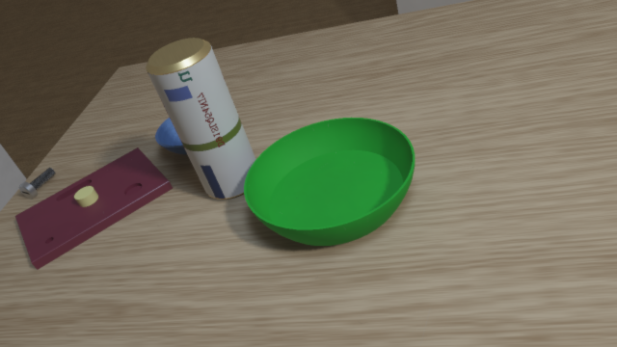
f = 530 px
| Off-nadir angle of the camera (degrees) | 53 |
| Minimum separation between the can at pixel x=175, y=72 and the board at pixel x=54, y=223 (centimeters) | 3.7 |
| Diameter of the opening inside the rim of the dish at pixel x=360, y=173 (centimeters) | 13.3 |
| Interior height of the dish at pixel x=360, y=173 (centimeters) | 2.6 |
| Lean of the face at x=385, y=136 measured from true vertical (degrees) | 20 |
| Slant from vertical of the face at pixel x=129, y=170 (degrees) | 90 |
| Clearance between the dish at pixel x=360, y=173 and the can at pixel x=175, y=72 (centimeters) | 1.1 |
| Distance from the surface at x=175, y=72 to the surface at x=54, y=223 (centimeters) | 21.1 |
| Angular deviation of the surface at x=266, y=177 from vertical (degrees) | 26 |
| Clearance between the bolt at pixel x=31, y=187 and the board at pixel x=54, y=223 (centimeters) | 2.5 |
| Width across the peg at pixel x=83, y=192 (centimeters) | 1.9 |
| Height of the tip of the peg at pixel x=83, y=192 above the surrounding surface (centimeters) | 1.0 |
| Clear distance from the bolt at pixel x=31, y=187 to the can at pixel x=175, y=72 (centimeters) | 19.5 |
